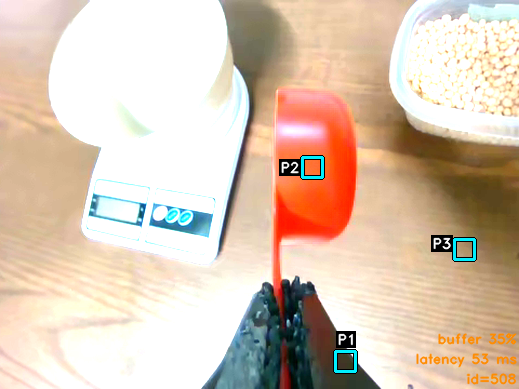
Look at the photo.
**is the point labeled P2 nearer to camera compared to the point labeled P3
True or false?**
True

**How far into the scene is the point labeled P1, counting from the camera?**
6.2cm

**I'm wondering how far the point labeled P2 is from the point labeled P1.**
5.9cm

